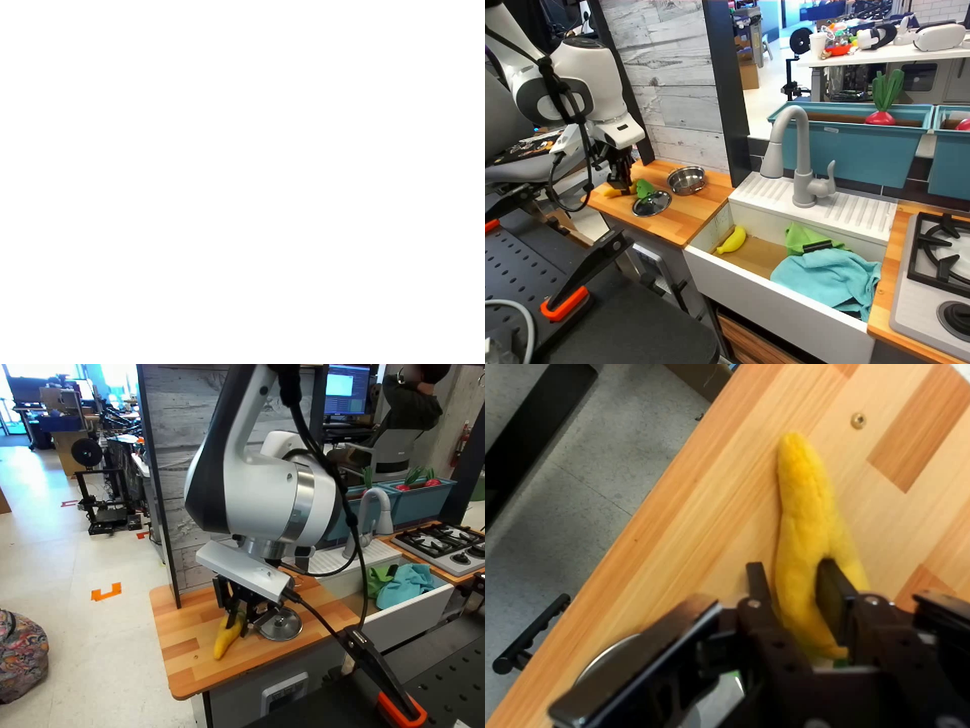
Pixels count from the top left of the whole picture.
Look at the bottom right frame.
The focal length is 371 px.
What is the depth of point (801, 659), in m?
0.091
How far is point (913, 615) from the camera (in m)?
0.125
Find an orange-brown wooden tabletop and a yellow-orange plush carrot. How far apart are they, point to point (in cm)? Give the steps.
Orange-brown wooden tabletop: at (718, 531), depth ≈ 18.2 cm
Yellow-orange plush carrot: at (807, 510), depth ≈ 16.1 cm
Gap in the image plane ≈ 4.0 cm
Depth gap = 18.2 - 16.1 = 2.1 cm
Total distance = √(gap in the image plane² + depth gap²) = √(4.0² + 2.1²) = 4.5 cm
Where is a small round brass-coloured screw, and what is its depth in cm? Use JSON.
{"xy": [858, 420], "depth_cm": 18.7}
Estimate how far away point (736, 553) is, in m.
0.184
